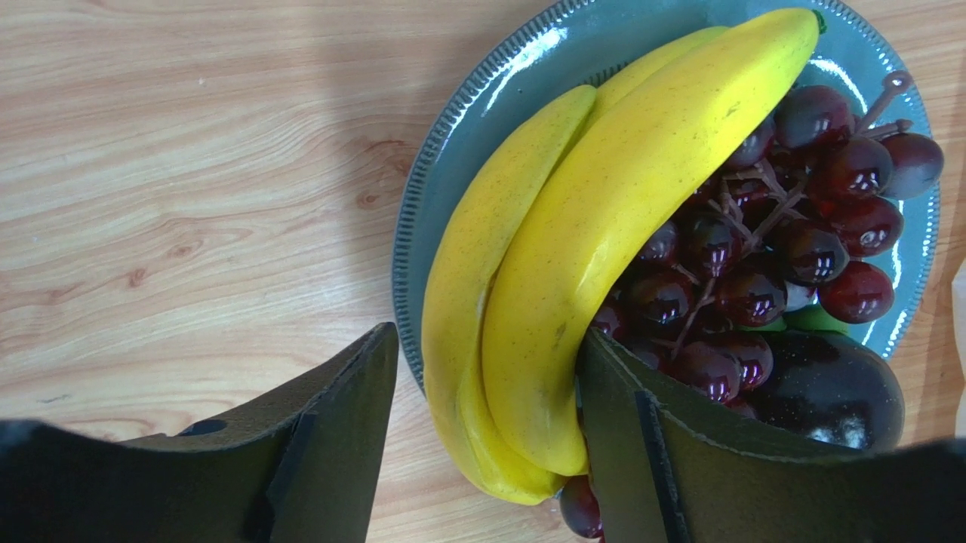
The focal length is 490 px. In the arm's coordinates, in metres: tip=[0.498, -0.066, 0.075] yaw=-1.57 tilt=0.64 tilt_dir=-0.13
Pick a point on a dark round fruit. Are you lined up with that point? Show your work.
Dark round fruit: pixel (856, 299)
Where the gripper would land, going straight down: (487, 338)
Gap right in the image ≈ 0.120 m
Gap up in the image ≈ 0.010 m
Image right, in the arm's axes = (cos(yaw), sin(yaw)) = (cos(-1.57), sin(-1.57)) = (0.001, -1.000)
Image up, in the arm's axes = (-sin(yaw), cos(yaw)) = (1.000, 0.001)
Move = gap right × image right + gap up × image up = 0.120 × (0.001, -1.000) + 0.010 × (1.000, 0.001) = (0.010, -0.120) m
New position = tip + move = (0.498, -0.066) + (0.010, -0.120) = (0.508, -0.186) m
Length of the move = √(0.010² + (-0.120)²) = 0.120 m
Lined up (within 0.02 m)? 0.120 ≥ 0.02, so no
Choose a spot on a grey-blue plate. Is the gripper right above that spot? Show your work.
Grey-blue plate: pixel (578, 42)
Where the gripper would land, going straight down: (487, 338)
Gap right in the image ≈ 0.033 m
Gap up in the image ≈ 0.091 m
Image right, in the arm's axes = (cos(yaw), sin(yaw)) = (cos(-1.57), sin(-1.57)) = (0.001, -1.000)
Image up, in the arm's axes = (-sin(yaw), cos(yaw)) = (1.000, 0.001)
Move = gap right × image right + gap up × image up = 0.033 × (0.001, -1.000) + 0.091 × (1.000, 0.001) = (0.091, -0.033) m
New position = tip + move = (0.498, -0.066) + (0.091, -0.033) = (0.589, -0.099) m
Length of the move = √(0.091² + (-0.033)²) = 0.097 m
Lined up (within 0.02 m)? 0.097 ≥ 0.02, so no
